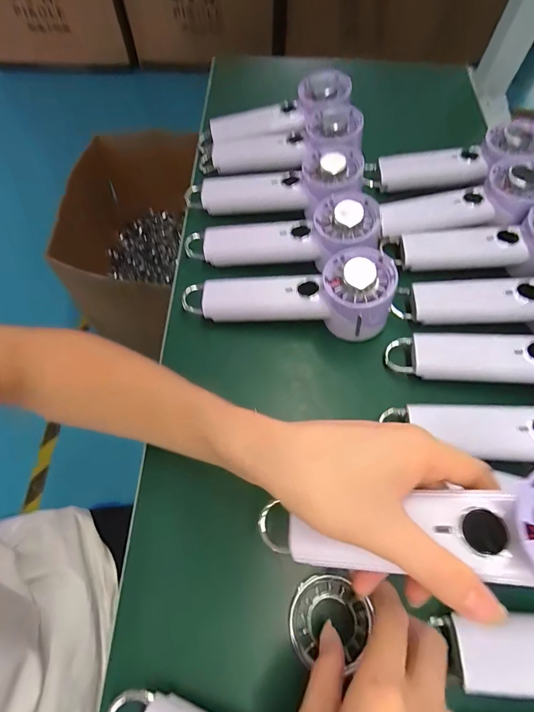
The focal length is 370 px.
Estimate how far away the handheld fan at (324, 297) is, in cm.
35.0
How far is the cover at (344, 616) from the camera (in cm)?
25.3
